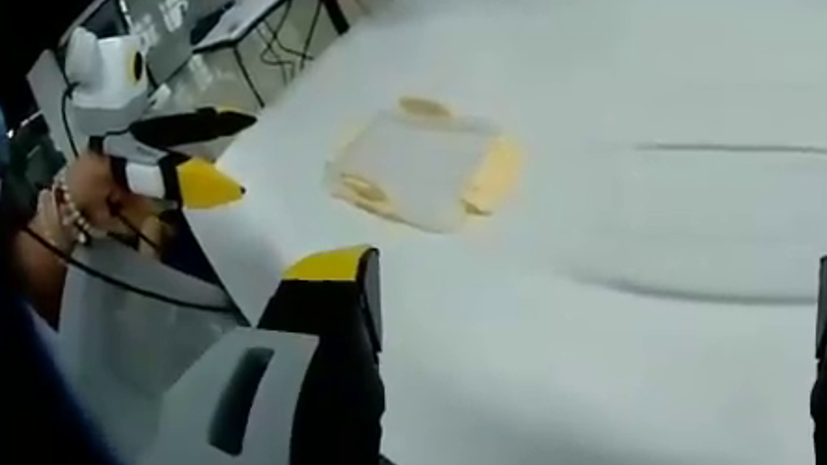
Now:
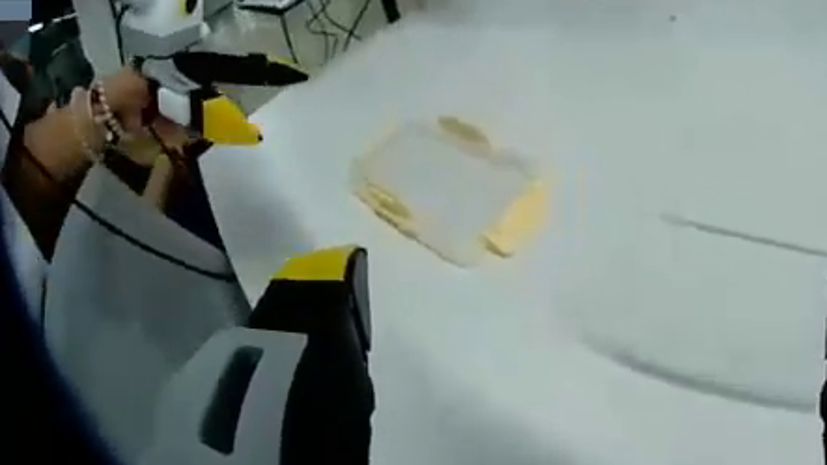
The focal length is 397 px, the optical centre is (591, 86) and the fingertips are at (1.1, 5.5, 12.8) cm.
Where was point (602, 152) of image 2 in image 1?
[561, 101]
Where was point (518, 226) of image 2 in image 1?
[494, 184]
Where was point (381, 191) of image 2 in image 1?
[358, 179]
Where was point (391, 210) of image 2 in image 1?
[369, 197]
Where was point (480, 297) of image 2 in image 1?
[467, 259]
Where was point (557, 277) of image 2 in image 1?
[537, 222]
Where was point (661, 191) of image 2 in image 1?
[626, 124]
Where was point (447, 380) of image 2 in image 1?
[442, 348]
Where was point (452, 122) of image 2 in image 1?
[413, 102]
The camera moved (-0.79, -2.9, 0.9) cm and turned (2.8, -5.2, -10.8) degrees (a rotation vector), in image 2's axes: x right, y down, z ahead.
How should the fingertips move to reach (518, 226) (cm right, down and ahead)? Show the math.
In image 1: (494, 184)
Lens distortion: too large to triangulate
Depth by eye ≈ 27.3 cm
Right of the camera ≈ -5.3 cm
Down from the camera ≈ 10.2 cm
Offset = (right, down, depth) - fingertips = (-5.3, 10.2, 27.3) - (1.1, 5.5, 12.8) = (-6.4, 4.7, 14.5) cm
Between the fingers? no
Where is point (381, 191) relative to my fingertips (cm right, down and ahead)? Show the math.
In image 1: (358, 179)
Lens distortion: too large to triangulate
Depth by eye ≈ 30.0 cm
Right of the camera ≈ -18.1 cm
Down from the camera ≈ 9.1 cm
Offset = (right, down, depth) - fingertips = (-18.1, 9.1, 30.0) - (1.1, 5.5, 12.8) = (-19.2, 3.6, 17.2) cm
Between the fingers? no
